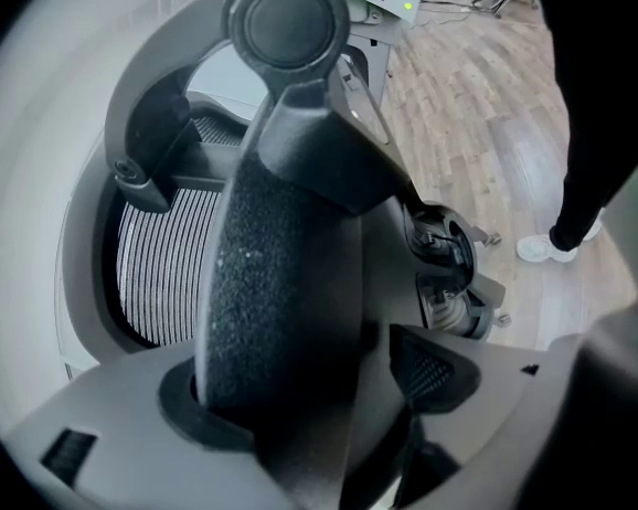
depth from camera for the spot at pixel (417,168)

Its depth is about 97.4 centimetres.

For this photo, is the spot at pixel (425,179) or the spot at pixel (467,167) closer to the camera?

The spot at pixel (467,167) is closer to the camera.

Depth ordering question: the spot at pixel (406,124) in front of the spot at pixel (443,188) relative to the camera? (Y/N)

N

